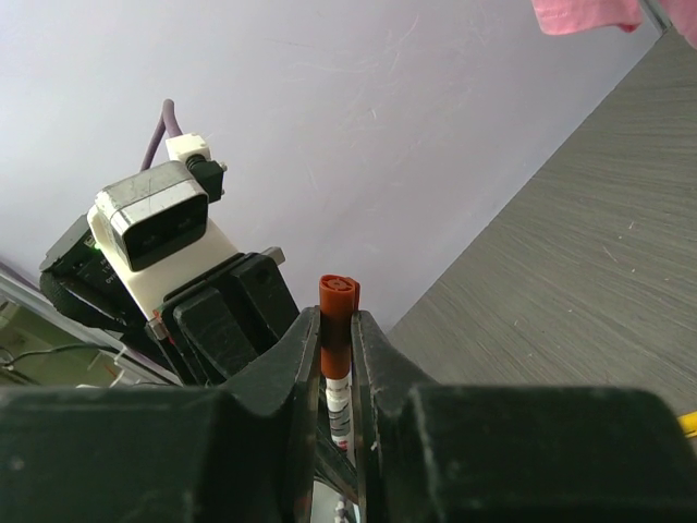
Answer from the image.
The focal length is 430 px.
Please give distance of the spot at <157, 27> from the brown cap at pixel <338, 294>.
64.5 centimeters
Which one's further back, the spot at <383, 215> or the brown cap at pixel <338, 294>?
the spot at <383, 215>
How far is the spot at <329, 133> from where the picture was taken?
68.9 centimeters
